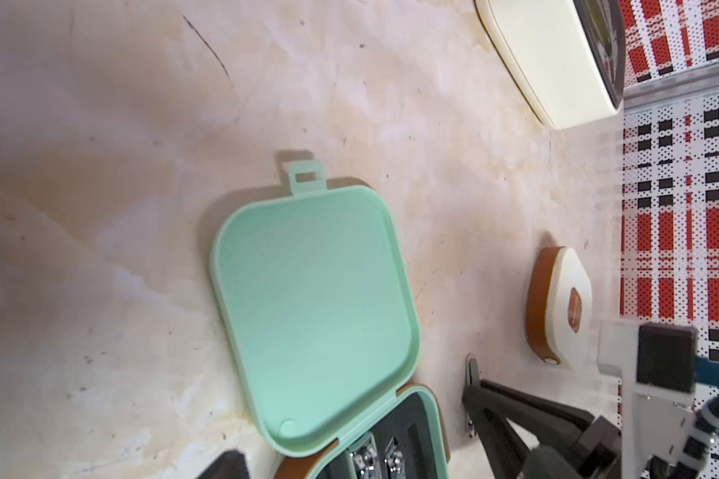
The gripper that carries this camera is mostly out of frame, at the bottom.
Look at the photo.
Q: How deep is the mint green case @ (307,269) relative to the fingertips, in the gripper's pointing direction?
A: 3.8 inches
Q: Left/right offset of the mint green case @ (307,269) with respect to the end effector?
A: left: 1.4 inches
